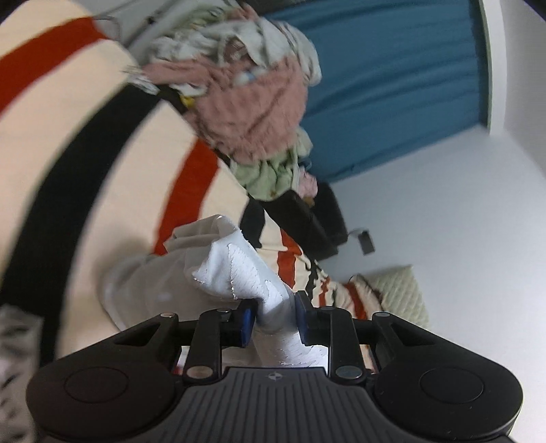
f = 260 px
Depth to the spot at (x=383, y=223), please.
177.5cm
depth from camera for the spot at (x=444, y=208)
156.8cm
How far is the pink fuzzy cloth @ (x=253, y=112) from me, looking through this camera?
97.0cm
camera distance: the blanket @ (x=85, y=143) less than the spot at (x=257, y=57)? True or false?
true
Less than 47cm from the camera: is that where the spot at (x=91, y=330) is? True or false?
true
